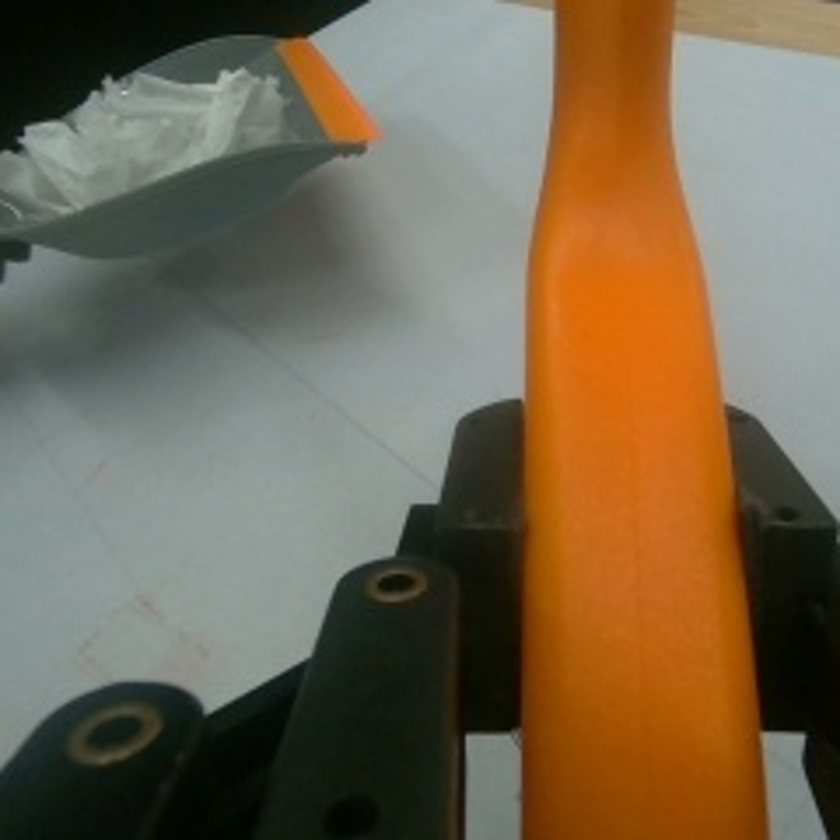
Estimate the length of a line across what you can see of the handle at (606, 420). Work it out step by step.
True size ≈ 2.3 cm
Endpoints: (526, 420), (726, 420)
Apparent size = 726 - 526 = 200 px
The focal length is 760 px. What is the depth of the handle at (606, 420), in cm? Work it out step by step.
Depth = focal length * true size / apparent size = 760 * 2.3 / 200 = 8.7 cm
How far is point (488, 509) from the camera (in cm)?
8.0
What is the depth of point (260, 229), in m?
0.393
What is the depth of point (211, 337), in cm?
34.0
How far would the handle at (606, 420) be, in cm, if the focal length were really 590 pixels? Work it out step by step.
Depth = focal length * true size / apparent size = 590 * 2.3 / 200 = 6.8 cm
